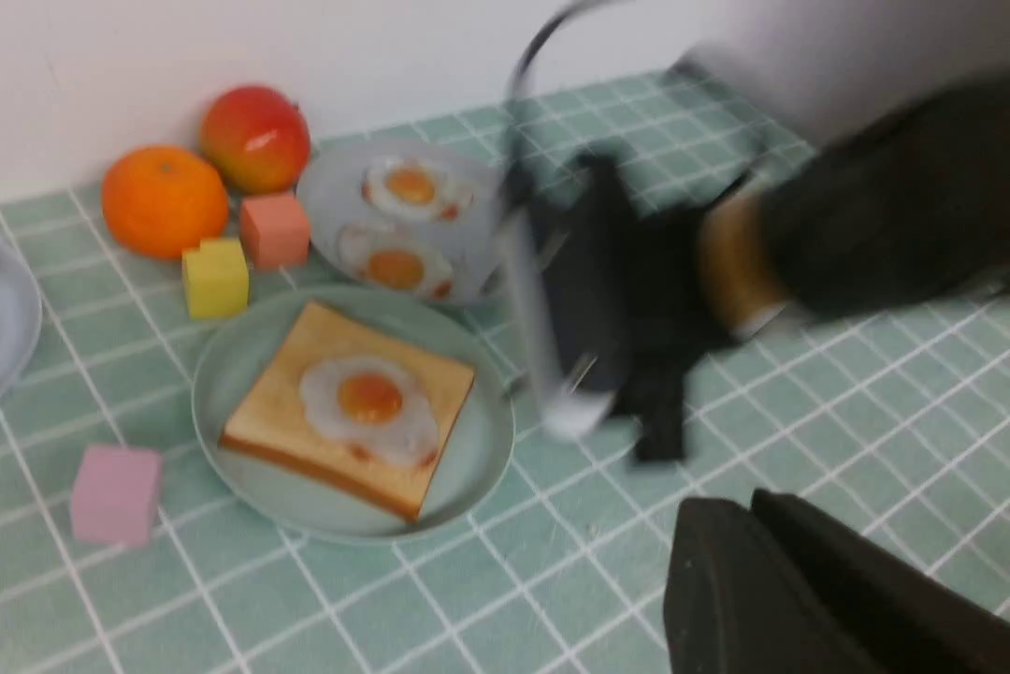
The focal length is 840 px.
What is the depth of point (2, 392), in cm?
45.9
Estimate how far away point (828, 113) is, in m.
1.179
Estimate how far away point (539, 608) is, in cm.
45.1
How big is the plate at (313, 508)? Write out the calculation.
Actual size ~ 18.8 cm
Edge pixels: (201, 443), (502, 385)
Size in the image = sqrt((502 - 201)**2 + (443 - 385)**2) = 307 px
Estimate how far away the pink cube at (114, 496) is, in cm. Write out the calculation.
Actual size ~ 4.7 cm
Edge pixels: (111, 543), (119, 447)
Size in the image = sqrt((119 - 111)**2 + (543 - 447)**2) = 96 px
Depth = focal length * actual size / size in the image = 840 * 4.7 / 96 = 41.1 cm
